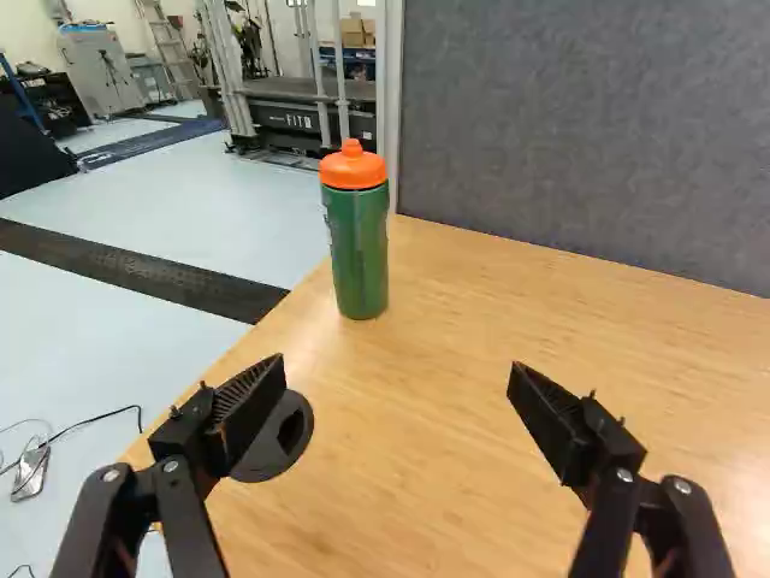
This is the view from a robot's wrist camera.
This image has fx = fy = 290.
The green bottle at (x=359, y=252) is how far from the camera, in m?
0.331
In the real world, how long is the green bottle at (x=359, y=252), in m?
0.223
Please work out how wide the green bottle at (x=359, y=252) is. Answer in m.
0.065
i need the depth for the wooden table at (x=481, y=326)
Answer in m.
0.412
